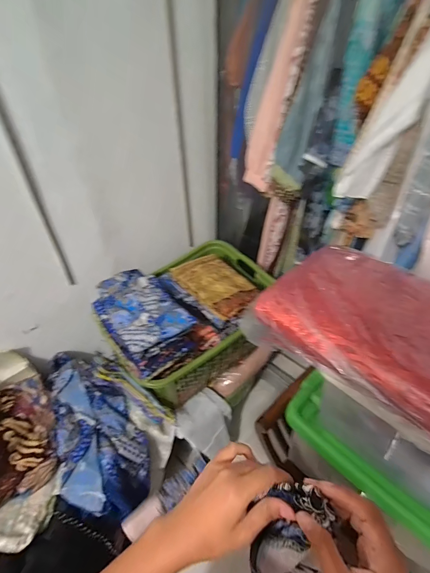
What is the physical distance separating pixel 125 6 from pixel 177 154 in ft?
1.285

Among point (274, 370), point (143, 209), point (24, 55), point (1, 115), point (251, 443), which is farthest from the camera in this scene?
point (274, 370)

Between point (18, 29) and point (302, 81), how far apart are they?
0.641m

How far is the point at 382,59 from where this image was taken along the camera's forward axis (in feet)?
2.264

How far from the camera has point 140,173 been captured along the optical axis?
0.976m

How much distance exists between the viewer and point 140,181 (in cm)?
99.2

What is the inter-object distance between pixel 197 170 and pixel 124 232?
347 mm

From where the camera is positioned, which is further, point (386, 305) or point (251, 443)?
point (251, 443)

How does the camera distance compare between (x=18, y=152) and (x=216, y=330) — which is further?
(x=216, y=330)

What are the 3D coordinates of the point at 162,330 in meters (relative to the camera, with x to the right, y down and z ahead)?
(-0.133, 0.111, 0.781)

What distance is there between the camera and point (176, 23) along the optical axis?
0.843 meters

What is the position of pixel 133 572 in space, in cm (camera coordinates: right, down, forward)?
(-7.4, 26.0, 28.0)

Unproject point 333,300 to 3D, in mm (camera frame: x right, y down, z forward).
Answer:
(246, 29, 641)

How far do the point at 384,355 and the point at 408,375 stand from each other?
47 millimetres

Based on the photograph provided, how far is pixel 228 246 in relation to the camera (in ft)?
3.956

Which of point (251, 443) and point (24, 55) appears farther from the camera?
point (251, 443)

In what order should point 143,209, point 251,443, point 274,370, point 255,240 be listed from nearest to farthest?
point 143,209, point 255,240, point 251,443, point 274,370

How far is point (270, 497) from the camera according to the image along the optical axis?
11.38 inches

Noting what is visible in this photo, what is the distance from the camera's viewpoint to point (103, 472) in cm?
84.0

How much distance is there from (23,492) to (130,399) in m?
0.349

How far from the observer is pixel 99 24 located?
2.272ft

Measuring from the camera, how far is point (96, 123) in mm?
798

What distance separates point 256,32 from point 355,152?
42.8 cm
